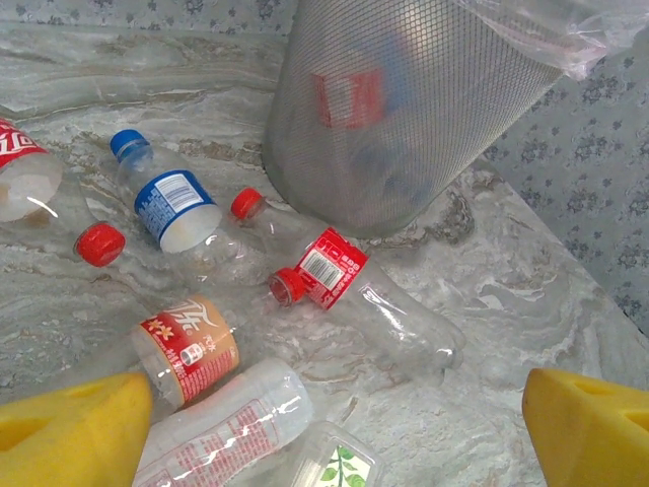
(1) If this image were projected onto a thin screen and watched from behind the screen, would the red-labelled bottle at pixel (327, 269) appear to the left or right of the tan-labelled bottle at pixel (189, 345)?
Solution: left
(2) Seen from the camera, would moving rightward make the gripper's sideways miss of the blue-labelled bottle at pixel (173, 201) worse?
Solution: yes
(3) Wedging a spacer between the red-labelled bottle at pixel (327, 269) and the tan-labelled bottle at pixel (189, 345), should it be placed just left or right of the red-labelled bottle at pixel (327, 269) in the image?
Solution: left
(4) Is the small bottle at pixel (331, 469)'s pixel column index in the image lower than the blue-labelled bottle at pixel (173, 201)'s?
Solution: no
